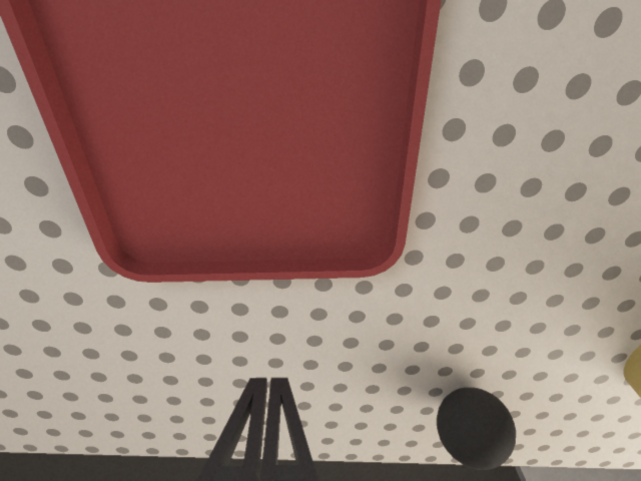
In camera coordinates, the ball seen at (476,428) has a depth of 263 millimeters.
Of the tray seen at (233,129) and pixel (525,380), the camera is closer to the tray seen at (233,129).
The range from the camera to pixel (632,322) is 270 millimeters.
